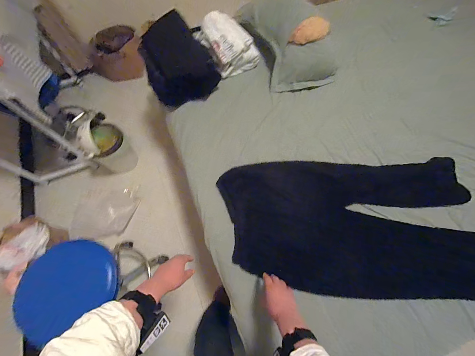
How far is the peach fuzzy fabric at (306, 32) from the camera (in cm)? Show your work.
Endpoints: (288, 39), (330, 27)
Actual span ≈ 20.4 cm
Span in pixels = sqrt((330 - 288)^2 + (39 - 27)^2) = 44 px
Focal length ≈ 210 px
Depth = focal length * actual span / span in pixels = 210 * 20.4 / 44 = 97.4 cm
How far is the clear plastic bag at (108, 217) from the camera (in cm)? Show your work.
Endpoints: (73, 216), (136, 210)
Actual span ≈ 40.0 cm
Span in pixels = sqrt((136 - 73)^2 + (216 - 210)^2) = 63 px
Depth = focal length * actual span / span in pixels = 210 * 40.0 / 63 = 133.3 cm
